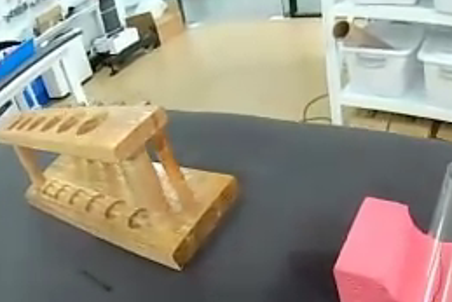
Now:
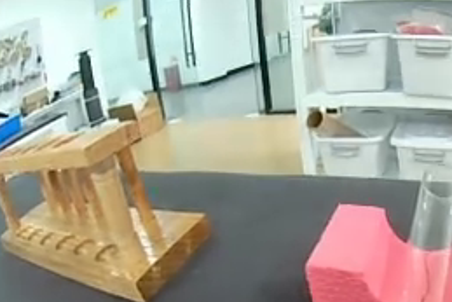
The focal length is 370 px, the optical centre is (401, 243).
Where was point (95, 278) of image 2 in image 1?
[128, 241]
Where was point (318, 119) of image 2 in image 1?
[345, 29]
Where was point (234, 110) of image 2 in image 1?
[258, 13]
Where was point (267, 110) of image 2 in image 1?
[292, 13]
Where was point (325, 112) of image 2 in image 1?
[352, 22]
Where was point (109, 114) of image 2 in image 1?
[126, 23]
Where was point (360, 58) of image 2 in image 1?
out of view
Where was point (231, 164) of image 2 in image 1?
[252, 68]
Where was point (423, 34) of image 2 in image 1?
out of view
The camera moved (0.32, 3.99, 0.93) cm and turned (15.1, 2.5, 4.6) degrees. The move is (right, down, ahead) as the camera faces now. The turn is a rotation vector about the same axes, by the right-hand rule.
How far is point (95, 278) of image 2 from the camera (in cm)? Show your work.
In image 1: (128, 241)
Lens distortion: too large to triangulate
Estimated depth: about 15.6 cm
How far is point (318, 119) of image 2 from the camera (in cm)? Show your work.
In image 1: (345, 29)
Lens distortion: too large to triangulate
Estimated depth: about 138.4 cm
